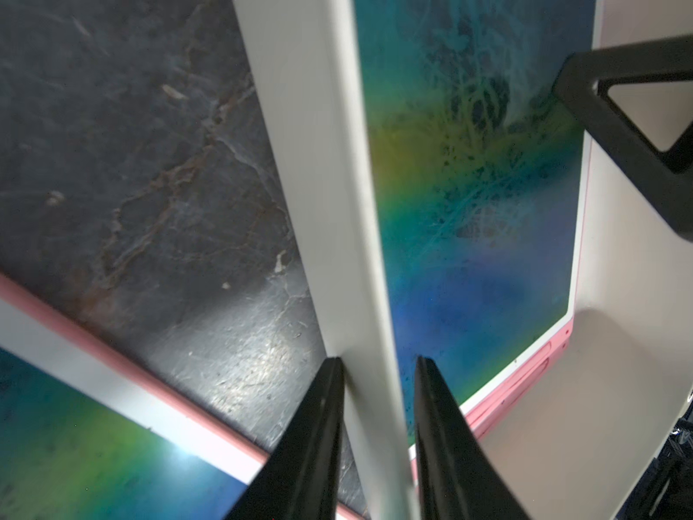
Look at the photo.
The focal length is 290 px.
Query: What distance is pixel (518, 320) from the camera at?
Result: Looks like 178 mm.
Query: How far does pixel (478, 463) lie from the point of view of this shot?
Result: Pixel (478, 463) sits about 59 mm away.
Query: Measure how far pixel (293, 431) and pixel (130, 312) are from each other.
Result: Somewhere around 63 mm.
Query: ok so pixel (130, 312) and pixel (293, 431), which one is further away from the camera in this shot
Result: Pixel (130, 312), it's more distant.
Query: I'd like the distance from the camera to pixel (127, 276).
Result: It's 95 mm away.
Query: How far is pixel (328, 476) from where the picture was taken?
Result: The camera is 82 mm from pixel (328, 476).
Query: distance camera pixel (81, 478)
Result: Estimated at 98 mm.
